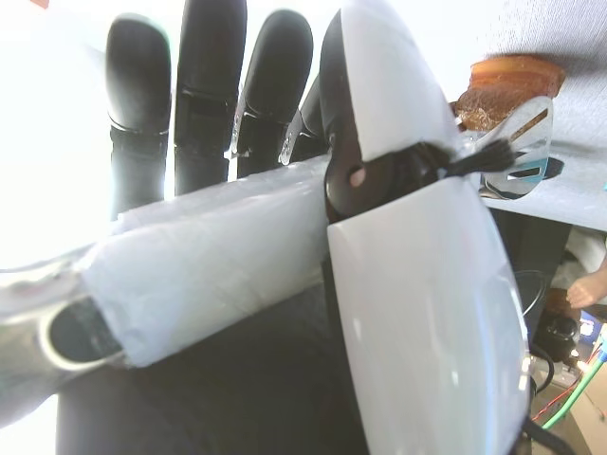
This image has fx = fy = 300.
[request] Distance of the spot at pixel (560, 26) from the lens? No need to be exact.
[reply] about 0.12 meters
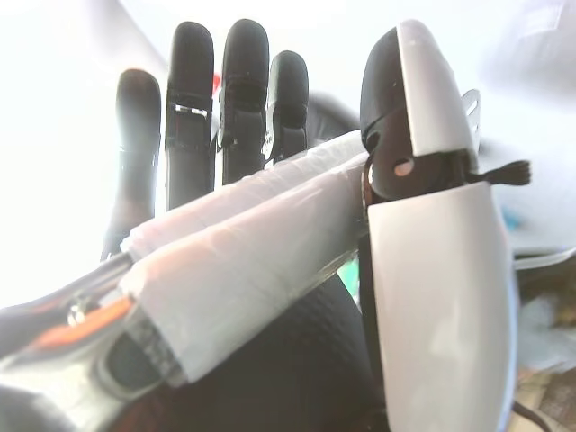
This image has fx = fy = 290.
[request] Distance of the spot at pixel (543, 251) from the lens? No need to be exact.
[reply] about 0.37 meters
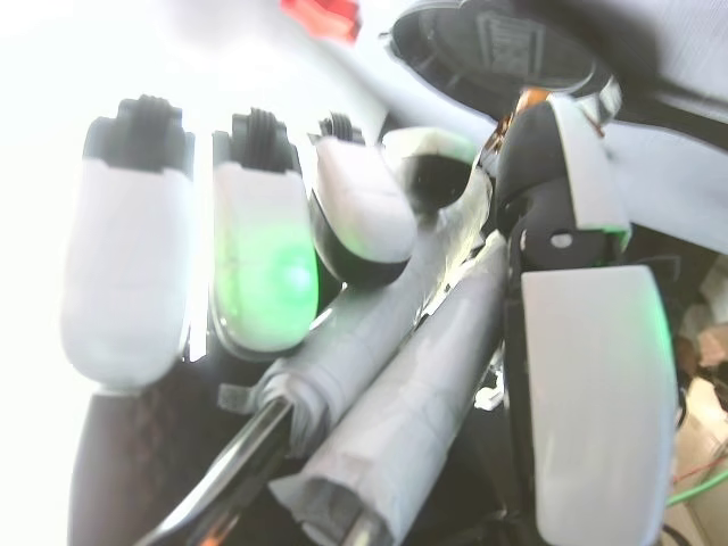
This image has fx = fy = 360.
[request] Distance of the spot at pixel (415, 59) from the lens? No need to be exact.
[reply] about 0.27 meters
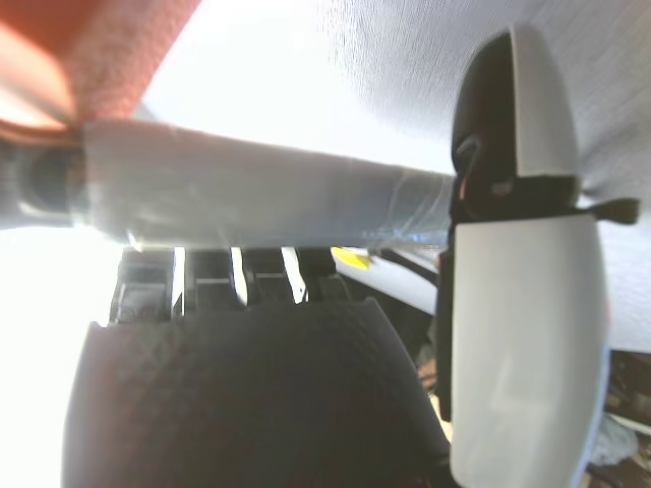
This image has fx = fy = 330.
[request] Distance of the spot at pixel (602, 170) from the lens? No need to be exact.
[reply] about 0.13 meters
